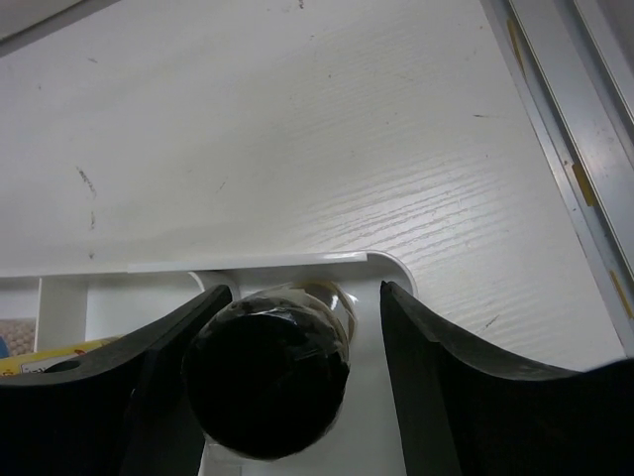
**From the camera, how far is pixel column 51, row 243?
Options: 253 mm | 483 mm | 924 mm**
253 mm

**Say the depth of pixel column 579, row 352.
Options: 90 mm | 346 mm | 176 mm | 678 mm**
176 mm

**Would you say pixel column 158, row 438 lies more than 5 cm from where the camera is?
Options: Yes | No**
Yes

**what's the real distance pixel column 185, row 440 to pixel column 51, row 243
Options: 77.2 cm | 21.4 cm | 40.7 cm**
21.4 cm

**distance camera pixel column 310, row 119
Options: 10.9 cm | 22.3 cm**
22.3 cm

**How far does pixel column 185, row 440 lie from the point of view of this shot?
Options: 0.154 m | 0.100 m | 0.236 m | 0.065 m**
0.100 m

